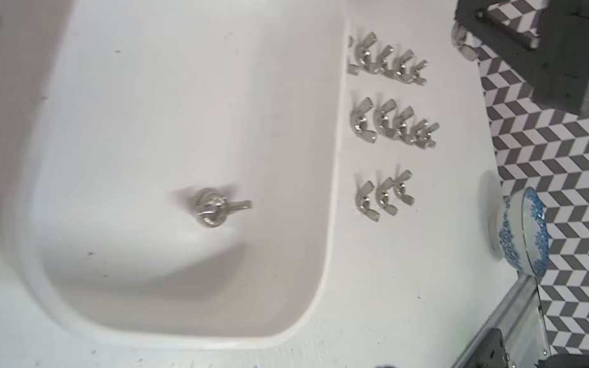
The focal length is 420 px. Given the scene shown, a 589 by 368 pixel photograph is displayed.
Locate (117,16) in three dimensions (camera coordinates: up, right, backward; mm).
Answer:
(89, -99, -227)

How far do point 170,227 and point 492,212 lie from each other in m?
0.516

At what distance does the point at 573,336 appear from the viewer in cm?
70.0

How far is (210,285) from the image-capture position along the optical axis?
0.265 meters

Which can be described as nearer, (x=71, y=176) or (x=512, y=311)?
(x=71, y=176)

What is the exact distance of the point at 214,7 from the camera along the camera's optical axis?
276 millimetres

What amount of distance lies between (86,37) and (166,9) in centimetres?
5.5

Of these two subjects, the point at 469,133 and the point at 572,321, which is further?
the point at 572,321

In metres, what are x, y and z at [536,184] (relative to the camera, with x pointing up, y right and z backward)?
(0.004, 0.378, -0.675)

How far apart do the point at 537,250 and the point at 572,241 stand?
0.444 feet

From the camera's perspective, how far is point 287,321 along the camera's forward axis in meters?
0.235

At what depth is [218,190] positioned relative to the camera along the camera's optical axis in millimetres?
271

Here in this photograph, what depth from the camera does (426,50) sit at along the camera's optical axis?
514 mm

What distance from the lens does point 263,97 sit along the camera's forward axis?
0.303 m

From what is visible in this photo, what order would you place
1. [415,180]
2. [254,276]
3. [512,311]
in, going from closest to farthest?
[254,276], [415,180], [512,311]

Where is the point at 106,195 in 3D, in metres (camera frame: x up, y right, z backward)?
(-0.005, -0.097, -0.221)

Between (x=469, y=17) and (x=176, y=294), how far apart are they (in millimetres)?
244

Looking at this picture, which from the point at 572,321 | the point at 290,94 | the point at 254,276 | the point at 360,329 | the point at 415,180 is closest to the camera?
the point at 254,276

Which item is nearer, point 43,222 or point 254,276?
point 43,222

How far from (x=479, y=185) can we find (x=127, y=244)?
0.501m

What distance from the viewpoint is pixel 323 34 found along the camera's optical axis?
0.304 metres

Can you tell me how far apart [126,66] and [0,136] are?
71 mm

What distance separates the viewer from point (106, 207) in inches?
8.70
